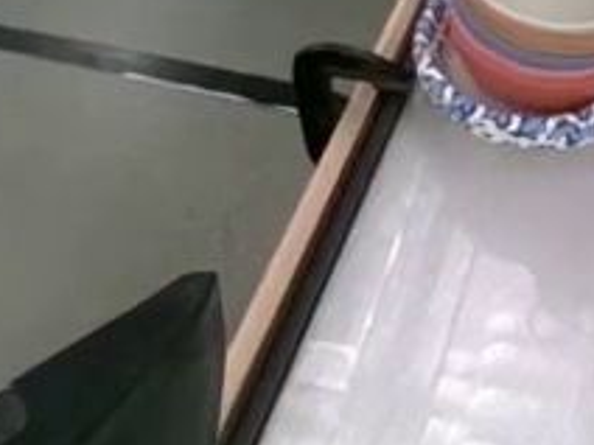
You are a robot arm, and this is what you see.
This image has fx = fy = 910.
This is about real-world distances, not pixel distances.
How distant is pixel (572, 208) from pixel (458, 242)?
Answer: 0.3 ft
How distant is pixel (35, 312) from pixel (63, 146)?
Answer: 1.3 ft
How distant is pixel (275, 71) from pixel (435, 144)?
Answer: 4.3 ft
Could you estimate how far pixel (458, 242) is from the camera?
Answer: 2.2 ft
